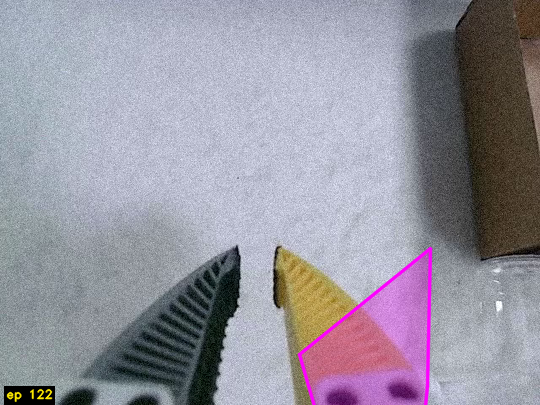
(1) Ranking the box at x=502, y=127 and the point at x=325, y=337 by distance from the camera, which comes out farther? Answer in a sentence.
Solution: Checking the box at x=502, y=127 against the point at x=325, y=337, the farther from the camera turns out to be the box at x=502, y=127.
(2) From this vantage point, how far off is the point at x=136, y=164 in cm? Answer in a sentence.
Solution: In camera coordinates, the point at x=136, y=164 has a depth of 21.2 centimeters.
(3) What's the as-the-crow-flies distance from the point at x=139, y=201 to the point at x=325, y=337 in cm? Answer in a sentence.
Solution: Measured in 3D, the distance from the point at x=139, y=201 to the point at x=325, y=337 is 14.3 centimeters.
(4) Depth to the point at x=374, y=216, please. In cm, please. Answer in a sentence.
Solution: Relative to the camera, the point at x=374, y=216 sits at a depth of 21.3 centimeters.
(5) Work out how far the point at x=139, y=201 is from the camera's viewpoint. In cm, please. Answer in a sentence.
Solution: The point at x=139, y=201 is at a depth of 20.4 centimeters.
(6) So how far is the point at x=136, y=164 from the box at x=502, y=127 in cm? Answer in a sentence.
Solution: The point at x=136, y=164 and the box at x=502, y=127 are 19.6 centimeters apart.
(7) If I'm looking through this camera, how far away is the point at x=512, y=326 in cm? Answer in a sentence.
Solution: The camera is separated from the point at x=512, y=326 by 19.7 centimeters.
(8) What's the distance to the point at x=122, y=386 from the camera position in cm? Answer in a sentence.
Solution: The camera is separated from the point at x=122, y=386 by 7.5 centimeters.
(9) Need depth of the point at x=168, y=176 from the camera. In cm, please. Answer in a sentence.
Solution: From the viewpoint of this photo, the point at x=168, y=176 is 21.1 centimeters away.
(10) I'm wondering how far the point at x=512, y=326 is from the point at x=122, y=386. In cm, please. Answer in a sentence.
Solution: The estimated distance from the point at x=512, y=326 to the point at x=122, y=386 is 19.8 centimeters.
